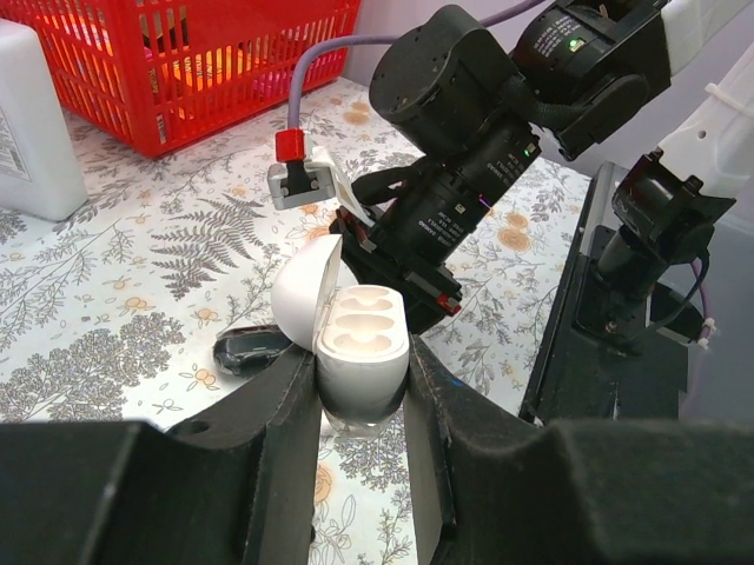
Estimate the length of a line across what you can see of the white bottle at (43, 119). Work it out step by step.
True size ≈ 14.5 cm
Edge pixels: (43, 52), (43, 217)
Size in the image = 217 - 52 = 165 px
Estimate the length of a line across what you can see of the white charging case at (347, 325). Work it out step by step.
True size ≈ 4.9 cm
Edge pixels: (304, 248), (395, 410)
Size in the image = sqrt((395 - 304)^2 + (410 - 248)^2) = 186 px
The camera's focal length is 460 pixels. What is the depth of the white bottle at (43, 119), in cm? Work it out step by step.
Depth = focal length * true size / size in the image = 460 * 14.5 / 165 = 40.4 cm
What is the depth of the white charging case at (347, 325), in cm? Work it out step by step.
Depth = focal length * true size / size in the image = 460 * 4.9 / 186 = 12.1 cm
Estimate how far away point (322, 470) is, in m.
0.320
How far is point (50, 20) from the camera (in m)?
0.458
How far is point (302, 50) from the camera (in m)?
0.635
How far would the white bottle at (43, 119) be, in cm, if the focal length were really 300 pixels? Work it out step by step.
Depth = focal length * true size / size in the image = 300 * 14.5 / 165 = 26.4 cm
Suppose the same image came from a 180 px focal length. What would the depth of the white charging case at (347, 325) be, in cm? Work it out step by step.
Depth = focal length * true size / size in the image = 180 * 4.9 / 186 = 4.7 cm
